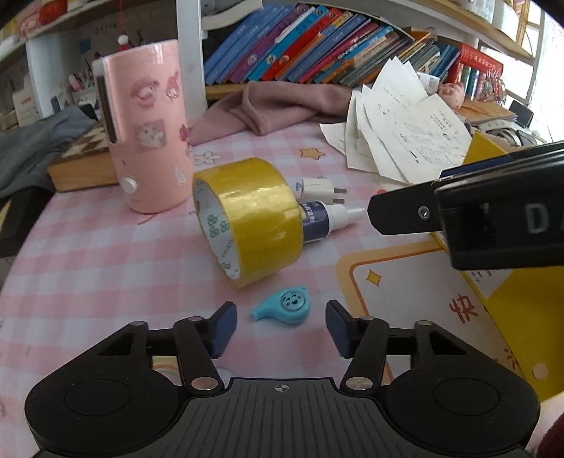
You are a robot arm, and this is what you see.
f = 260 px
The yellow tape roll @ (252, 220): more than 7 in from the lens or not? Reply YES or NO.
NO
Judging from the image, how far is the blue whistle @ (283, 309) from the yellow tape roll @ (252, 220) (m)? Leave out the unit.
0.065
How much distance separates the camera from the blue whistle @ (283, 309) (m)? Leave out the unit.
0.168
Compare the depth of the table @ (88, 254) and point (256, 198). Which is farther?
table @ (88, 254)
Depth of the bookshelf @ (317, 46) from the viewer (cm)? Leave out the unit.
43.9
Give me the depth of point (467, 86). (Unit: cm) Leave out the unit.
52.1
